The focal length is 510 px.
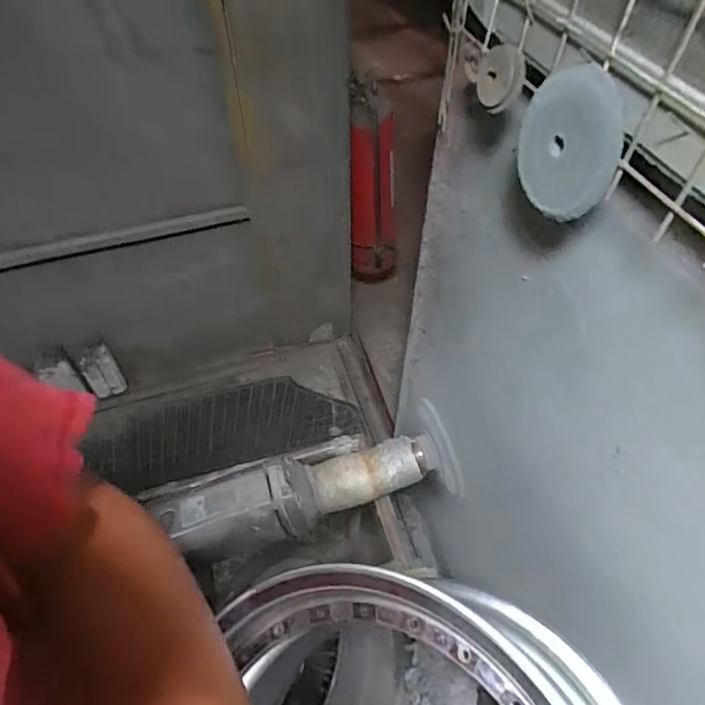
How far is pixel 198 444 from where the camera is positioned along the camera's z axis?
1.559m

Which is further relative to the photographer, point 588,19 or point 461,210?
point 461,210

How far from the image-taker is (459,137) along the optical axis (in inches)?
25.31

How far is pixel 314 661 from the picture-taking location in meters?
0.838

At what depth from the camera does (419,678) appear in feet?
1.808

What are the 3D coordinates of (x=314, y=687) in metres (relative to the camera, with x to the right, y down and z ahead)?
(-0.063, 0.553, 0.838)

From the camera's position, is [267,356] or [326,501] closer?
[326,501]

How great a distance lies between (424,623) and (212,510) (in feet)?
0.922

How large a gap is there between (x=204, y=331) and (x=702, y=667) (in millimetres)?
1460

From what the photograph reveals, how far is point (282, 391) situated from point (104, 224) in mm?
705

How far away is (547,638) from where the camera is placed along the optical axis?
50.0 centimetres

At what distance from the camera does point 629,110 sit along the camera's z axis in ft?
1.162

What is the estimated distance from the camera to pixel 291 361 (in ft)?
5.545

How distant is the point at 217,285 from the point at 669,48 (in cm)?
133.1

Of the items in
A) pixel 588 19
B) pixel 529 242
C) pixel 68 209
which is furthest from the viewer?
pixel 68 209

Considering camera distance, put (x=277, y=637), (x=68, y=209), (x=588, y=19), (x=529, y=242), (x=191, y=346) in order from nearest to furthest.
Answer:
(x=588, y=19), (x=277, y=637), (x=529, y=242), (x=68, y=209), (x=191, y=346)

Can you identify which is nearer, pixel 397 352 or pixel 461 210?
pixel 461 210

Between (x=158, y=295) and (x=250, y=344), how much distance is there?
1.080 feet

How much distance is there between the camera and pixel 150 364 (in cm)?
165.3

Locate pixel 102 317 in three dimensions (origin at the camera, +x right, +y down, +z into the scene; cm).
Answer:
(-74.9, -10.5, 151.8)

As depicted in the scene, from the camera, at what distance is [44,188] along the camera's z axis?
4.646 ft

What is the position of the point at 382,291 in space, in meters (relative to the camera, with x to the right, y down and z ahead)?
(0.106, -0.213, 1.779)

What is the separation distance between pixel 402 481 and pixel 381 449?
0.048 m
